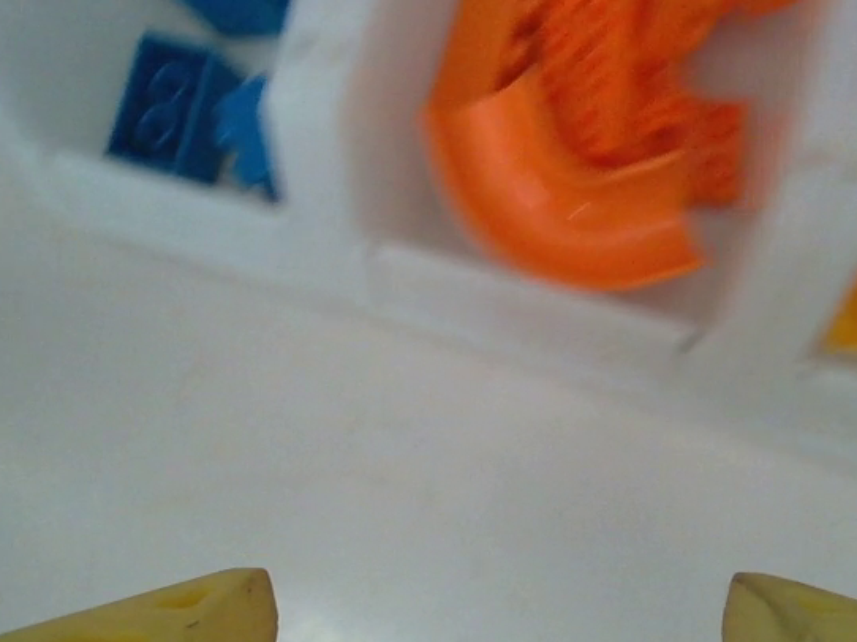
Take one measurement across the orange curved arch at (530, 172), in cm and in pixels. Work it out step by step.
True size ≈ 8.8 cm
Endpoints: (426, 112), (696, 267)
Size in pixels = √((696 − 426)² + (267 − 112)²) = 311 px
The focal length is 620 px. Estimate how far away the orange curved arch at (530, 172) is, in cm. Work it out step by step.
Distance from the camera = focal length × true size ÷ size in pixels = 620 × 8.8 ÷ 311 = 17.5 cm
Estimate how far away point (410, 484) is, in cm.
22.2
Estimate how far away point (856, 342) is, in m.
0.171
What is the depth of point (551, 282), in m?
0.171
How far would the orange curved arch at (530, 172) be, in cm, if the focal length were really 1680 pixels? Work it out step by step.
Distance from the camera = focal length × true size ÷ size in pixels = 1680 × 8.8 ÷ 311 = 47.5 cm
